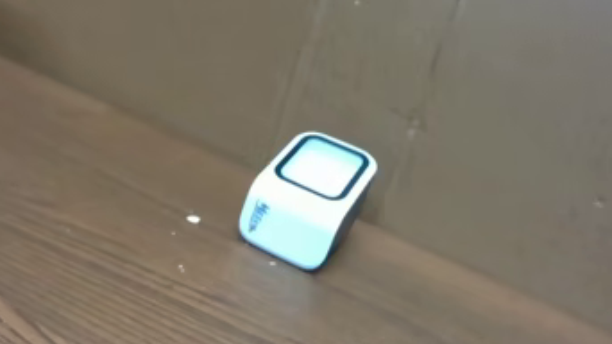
Operator: Is the spot at pixel 108,151 in excess of 30 cm from the lens?
Robot: yep
Operator: Is it the spot at pixel 201,36 or the spot at pixel 111,273 that's farther from the camera?
Robot: the spot at pixel 201,36
Operator: How far is the spot at pixel 559,199 from me, looking through this camera (cm)? Round it.
Robot: 58 cm
Operator: camera to the spot at pixel 40,124 distance pls
Use cm. Round it.
Robot: 65 cm
Operator: Any idea how far the spot at pixel 337,240 is from the spot at pixel 111,273 (cm)? Round it.
Robot: 21 cm
Operator: How far back from the lens is the spot at pixel 255,162 (cm)? Round it.
Robot: 71 cm
Operator: Tell me the distance from the camera to the spot at pixel 337,240. Use cm. Round it.
Robot: 53 cm
Operator: what's the real distance the spot at pixel 201,36 to the spot at pixel 255,162
Use cm. Round it.
Robot: 17 cm
